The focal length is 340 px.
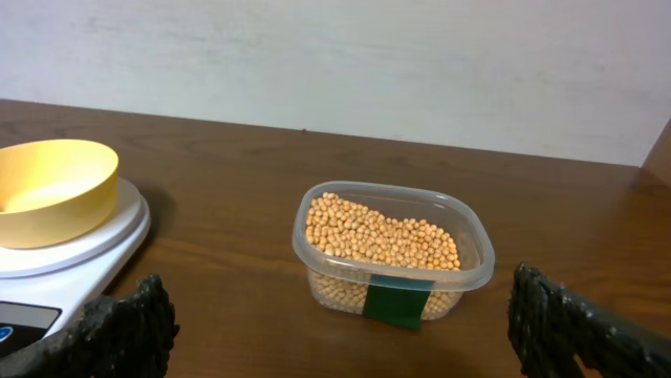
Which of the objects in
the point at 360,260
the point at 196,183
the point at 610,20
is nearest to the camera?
the point at 360,260

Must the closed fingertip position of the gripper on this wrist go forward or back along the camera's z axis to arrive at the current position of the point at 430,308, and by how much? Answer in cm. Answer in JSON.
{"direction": "forward", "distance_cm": 17.4}

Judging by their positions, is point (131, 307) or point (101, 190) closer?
point (131, 307)

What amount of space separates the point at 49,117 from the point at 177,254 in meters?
0.458

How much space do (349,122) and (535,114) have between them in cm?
32.2

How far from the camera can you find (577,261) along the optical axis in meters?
0.369

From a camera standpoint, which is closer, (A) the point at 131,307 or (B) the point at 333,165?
(A) the point at 131,307

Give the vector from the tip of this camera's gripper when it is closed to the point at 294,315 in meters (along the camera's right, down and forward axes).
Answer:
(-0.032, 0.072, 0.187)

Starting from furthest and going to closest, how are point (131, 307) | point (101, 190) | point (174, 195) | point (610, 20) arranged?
point (610, 20), point (174, 195), point (101, 190), point (131, 307)

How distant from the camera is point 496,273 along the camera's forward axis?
34.2 centimetres

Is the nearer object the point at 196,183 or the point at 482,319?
the point at 482,319

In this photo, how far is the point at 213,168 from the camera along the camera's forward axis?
1.555 feet

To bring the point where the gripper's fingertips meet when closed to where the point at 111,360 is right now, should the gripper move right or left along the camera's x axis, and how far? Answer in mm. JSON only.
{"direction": "left", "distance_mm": 49}

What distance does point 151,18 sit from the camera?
524mm

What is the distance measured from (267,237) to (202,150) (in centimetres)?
22.7

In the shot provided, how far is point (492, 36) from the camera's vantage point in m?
0.525

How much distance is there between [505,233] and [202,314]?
0.338m

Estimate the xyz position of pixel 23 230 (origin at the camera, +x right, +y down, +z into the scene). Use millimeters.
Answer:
(-224, 31, 244)

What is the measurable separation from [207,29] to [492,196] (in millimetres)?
497

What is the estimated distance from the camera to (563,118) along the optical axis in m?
0.586

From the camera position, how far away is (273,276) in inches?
12.42

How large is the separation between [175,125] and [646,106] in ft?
2.633

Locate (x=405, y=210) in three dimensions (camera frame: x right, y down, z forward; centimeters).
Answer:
(7.1, 2.3, 33.0)

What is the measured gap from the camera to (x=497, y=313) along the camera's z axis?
0.300 m

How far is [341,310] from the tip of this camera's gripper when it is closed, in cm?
20.6

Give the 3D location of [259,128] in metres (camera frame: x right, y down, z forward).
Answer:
(-0.129, -0.103, 0.601)

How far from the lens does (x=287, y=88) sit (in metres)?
0.578
